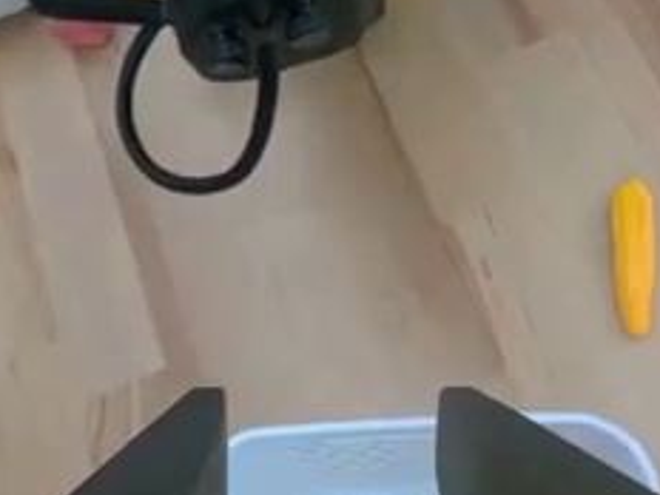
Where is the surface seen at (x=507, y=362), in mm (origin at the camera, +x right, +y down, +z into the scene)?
(74, 49, 395)

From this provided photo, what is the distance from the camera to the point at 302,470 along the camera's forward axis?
356 mm

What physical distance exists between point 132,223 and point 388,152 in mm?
130

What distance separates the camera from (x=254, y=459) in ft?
1.080

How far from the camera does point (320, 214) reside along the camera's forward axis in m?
0.434

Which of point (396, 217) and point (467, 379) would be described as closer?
point (467, 379)

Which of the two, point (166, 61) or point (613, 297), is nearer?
point (613, 297)

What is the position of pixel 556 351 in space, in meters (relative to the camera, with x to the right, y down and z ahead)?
(0.093, 0.043, 0.393)

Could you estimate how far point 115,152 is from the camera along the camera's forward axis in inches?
18.38

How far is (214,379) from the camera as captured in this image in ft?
1.363

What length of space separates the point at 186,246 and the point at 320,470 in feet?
0.445

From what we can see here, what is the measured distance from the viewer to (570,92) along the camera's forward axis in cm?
43.2

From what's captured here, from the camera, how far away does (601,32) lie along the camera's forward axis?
0.439m

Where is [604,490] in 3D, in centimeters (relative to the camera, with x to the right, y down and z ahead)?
(2.3, 2.0, 7.9)

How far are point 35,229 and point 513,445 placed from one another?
1.344 feet

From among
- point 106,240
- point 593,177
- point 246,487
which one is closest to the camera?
point 246,487

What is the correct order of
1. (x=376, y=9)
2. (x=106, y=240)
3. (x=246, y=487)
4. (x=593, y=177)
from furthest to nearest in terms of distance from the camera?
1. (x=106, y=240)
2. (x=593, y=177)
3. (x=246, y=487)
4. (x=376, y=9)

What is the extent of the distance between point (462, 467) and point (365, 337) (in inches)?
12.34

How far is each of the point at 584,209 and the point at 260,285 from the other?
0.148 metres

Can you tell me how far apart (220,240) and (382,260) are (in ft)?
0.259

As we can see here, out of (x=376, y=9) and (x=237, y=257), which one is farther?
(x=237, y=257)

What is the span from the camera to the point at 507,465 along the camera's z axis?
0.084 metres

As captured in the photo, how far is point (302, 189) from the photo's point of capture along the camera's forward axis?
1.443 ft
